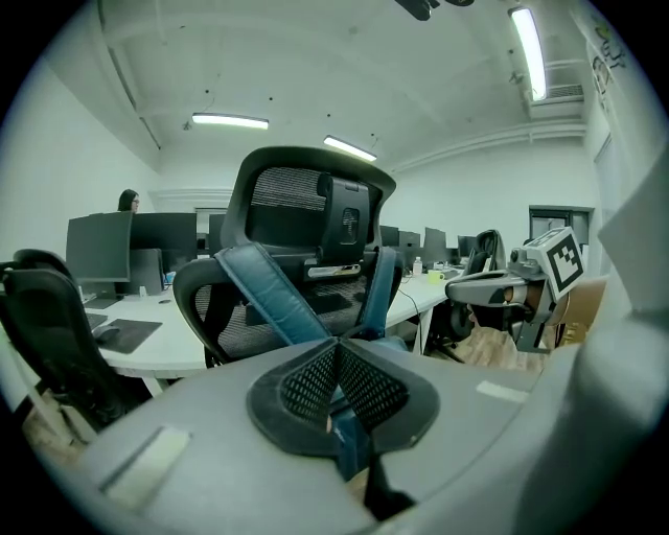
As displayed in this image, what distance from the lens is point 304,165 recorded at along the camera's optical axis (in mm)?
196

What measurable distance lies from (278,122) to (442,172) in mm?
3035

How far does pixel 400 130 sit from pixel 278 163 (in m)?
3.394

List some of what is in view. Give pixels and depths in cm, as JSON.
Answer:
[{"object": "chair", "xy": [287, 204], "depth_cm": 22.8}]

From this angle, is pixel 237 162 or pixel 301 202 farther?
pixel 237 162

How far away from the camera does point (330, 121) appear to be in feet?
7.268

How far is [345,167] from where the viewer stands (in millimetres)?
207

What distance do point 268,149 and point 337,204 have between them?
4.53 inches

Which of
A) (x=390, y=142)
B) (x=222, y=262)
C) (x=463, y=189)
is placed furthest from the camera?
(x=390, y=142)

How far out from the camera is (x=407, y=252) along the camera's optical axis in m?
1.482

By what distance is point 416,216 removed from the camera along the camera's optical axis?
289.2cm

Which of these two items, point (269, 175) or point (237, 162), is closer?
point (269, 175)

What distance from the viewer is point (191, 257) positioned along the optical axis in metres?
0.791

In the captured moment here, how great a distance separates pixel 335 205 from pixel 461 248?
237.3 cm

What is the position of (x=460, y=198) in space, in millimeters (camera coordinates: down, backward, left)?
(-1119, -2145, -2097)

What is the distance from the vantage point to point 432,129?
2.074 meters

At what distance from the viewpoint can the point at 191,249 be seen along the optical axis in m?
0.784

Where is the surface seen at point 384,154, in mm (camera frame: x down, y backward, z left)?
(-2479, -3050, -1078)
